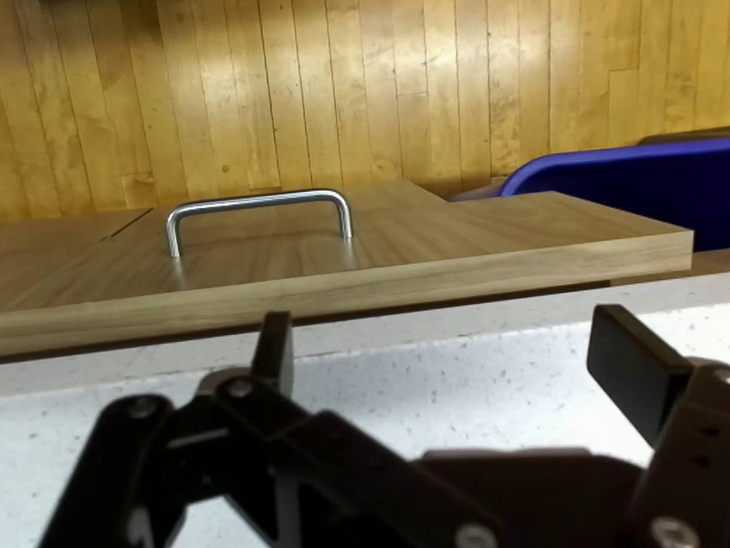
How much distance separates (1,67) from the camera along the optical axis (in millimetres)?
921

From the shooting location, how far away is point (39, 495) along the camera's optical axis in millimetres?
221

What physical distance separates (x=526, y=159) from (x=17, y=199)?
95.6cm

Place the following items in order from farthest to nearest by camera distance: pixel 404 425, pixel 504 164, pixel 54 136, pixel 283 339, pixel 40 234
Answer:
1. pixel 504 164
2. pixel 54 136
3. pixel 40 234
4. pixel 404 425
5. pixel 283 339

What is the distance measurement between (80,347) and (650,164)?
1.929 feet

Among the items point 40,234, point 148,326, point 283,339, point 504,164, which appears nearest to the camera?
point 283,339

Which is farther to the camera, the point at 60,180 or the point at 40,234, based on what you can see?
the point at 60,180

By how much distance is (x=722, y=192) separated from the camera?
65.5cm

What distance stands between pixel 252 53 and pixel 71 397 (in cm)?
88.1

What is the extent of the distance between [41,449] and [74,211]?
0.903 m

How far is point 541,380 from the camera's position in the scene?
0.237 metres

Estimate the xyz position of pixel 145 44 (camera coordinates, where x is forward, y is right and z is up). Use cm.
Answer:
(94.3, -38.2, 39.9)

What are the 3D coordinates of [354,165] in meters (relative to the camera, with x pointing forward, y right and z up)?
(1.047, -0.020, 0.205)

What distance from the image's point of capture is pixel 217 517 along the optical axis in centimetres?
23.5

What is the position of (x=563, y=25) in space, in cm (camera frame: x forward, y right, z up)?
(103.4, 36.3, 45.7)

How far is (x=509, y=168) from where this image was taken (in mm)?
1092

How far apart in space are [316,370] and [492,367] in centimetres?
7.3

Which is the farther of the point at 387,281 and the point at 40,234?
the point at 40,234

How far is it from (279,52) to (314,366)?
2.882 ft

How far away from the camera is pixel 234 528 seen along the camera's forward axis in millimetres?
237

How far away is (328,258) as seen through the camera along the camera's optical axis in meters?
0.292

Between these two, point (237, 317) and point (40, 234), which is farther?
point (40, 234)

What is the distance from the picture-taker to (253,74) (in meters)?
0.980
